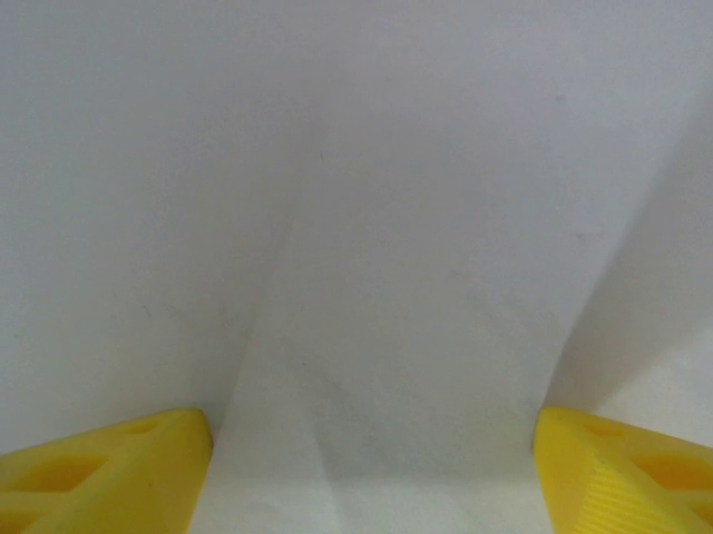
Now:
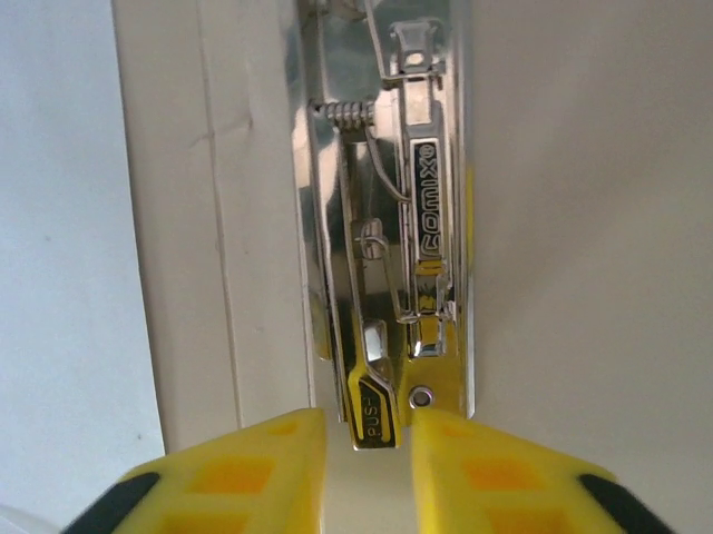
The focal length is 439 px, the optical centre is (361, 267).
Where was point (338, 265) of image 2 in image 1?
out of view
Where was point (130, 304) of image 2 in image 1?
out of view
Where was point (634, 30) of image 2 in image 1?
out of view
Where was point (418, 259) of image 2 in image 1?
out of view
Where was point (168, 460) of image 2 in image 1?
on the gripper
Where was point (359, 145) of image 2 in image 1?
out of view
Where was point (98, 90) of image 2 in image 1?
out of view
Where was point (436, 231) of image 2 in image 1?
out of view
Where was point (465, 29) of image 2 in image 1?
out of view
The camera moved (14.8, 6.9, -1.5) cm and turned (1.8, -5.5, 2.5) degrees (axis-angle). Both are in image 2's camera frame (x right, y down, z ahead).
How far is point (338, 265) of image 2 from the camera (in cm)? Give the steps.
Match in image 1: out of view, so can't triangulate
Depth: about 10.4 cm
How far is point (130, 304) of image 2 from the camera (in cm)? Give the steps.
Match in image 1: out of view, so can't triangulate
Depth: about 10.6 cm
